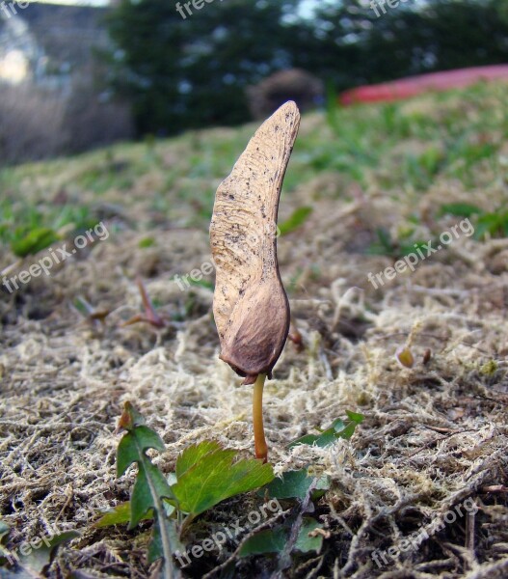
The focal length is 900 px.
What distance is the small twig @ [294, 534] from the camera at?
Approx. 13.2cm
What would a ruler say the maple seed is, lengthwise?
Approx. 5.0cm
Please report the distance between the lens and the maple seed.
Approx. 13.5cm
